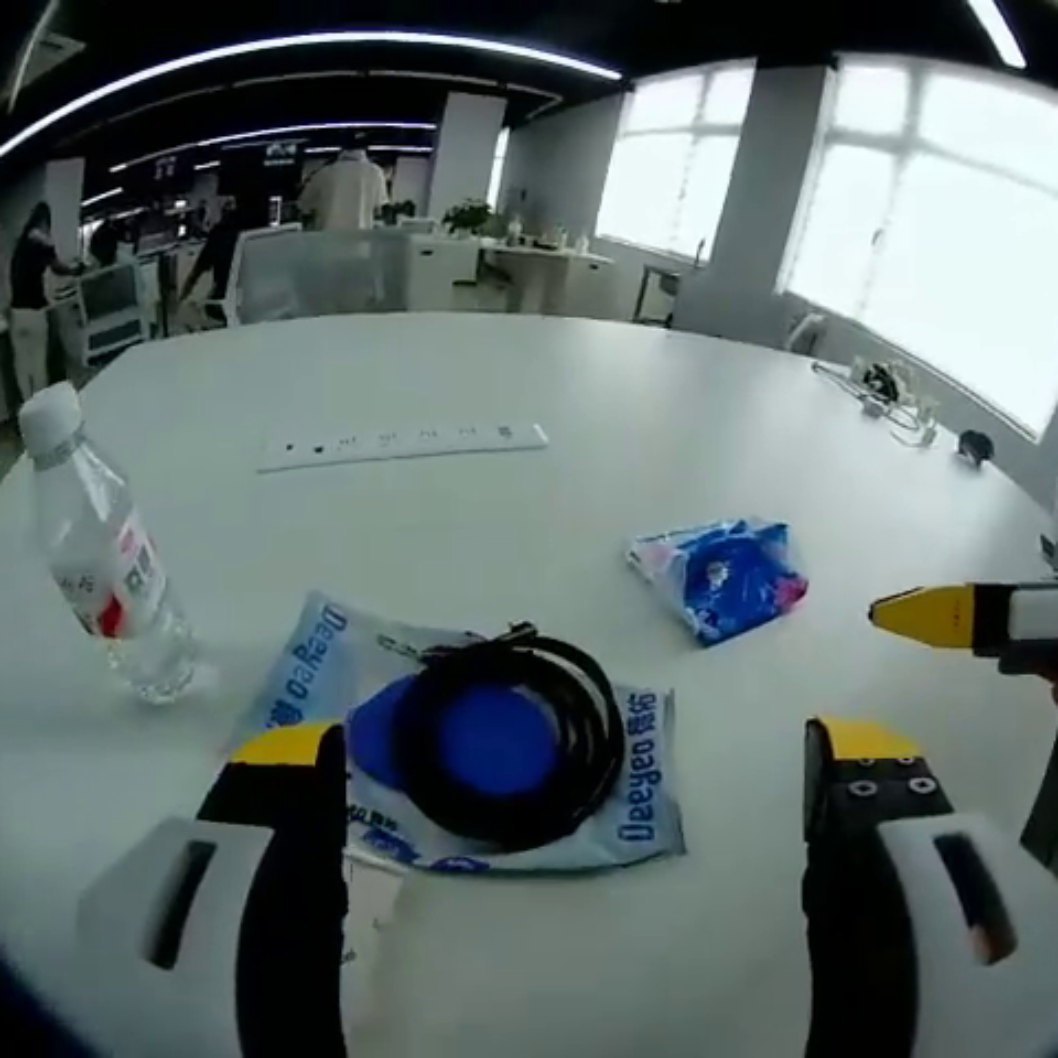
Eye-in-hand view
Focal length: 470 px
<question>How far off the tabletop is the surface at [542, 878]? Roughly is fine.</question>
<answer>0 mm</answer>
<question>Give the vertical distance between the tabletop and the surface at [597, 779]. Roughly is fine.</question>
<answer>18 mm</answer>
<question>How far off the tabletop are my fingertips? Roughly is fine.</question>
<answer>112 mm</answer>
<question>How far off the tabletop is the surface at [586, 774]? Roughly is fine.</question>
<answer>18 mm</answer>
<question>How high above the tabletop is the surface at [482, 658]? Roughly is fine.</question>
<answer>22 mm</answer>
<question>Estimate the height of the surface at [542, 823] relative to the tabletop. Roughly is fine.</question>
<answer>16 mm</answer>
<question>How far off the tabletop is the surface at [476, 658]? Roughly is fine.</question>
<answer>23 mm</answer>
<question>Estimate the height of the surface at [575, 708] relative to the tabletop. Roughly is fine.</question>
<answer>18 mm</answer>
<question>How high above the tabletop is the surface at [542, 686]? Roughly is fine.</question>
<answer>15 mm</answer>
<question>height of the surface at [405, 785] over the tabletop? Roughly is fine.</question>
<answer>15 mm</answer>
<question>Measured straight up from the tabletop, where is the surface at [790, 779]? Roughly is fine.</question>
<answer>0 mm</answer>
